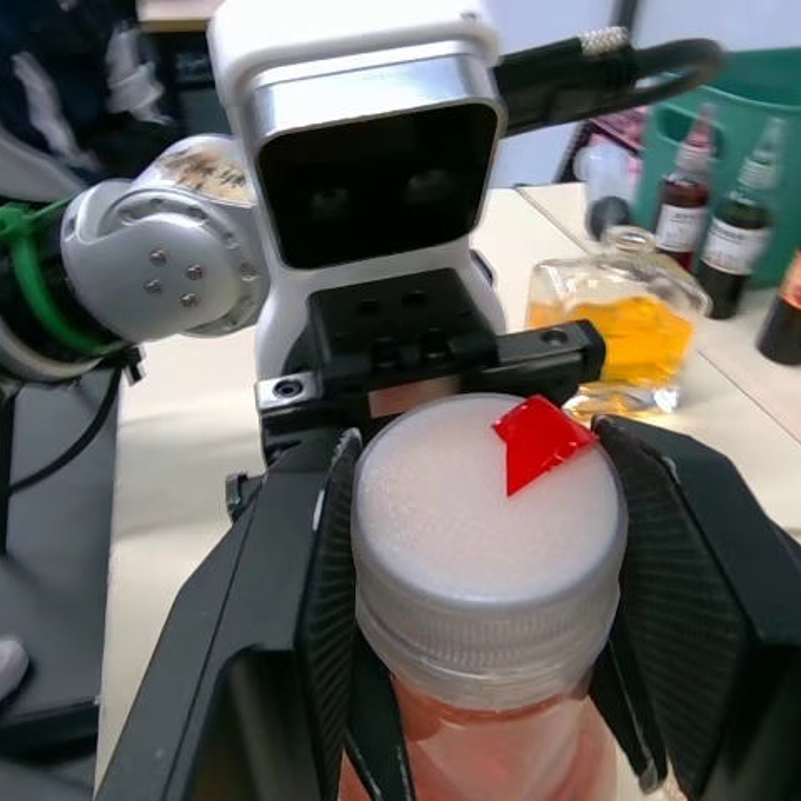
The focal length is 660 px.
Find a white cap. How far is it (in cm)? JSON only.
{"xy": [488, 591], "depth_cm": 7.5}
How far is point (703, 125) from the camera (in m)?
0.452
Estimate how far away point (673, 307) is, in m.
0.372
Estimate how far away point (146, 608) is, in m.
0.286
